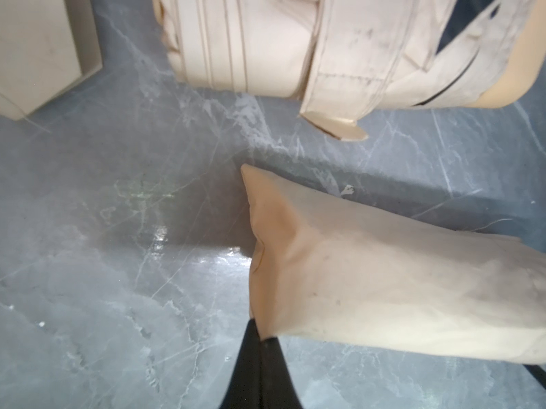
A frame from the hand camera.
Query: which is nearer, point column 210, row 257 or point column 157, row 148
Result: Point column 157, row 148.
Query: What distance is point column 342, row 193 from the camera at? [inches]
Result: Around 5.3 inches.
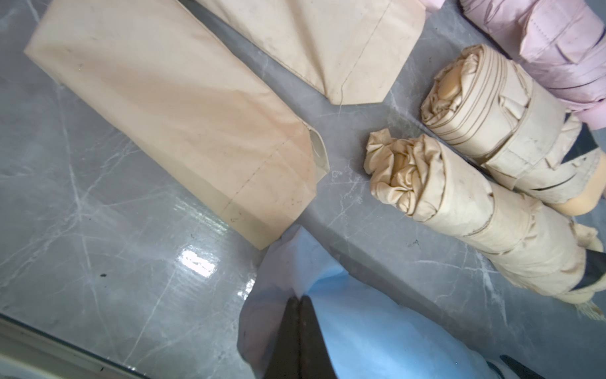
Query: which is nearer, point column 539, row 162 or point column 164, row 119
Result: Point column 164, row 119.
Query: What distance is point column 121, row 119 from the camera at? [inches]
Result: Around 4.4 inches.
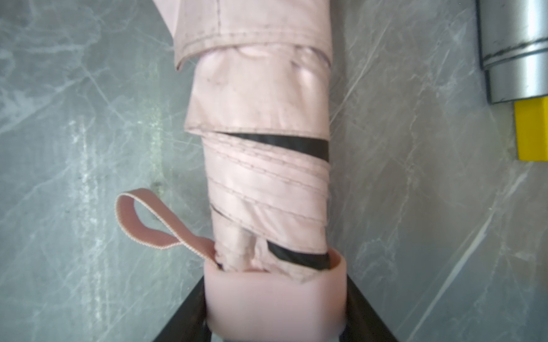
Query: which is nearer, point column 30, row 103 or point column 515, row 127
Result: Point column 30, row 103.
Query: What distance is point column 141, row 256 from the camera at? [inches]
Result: Around 3.7 inches.
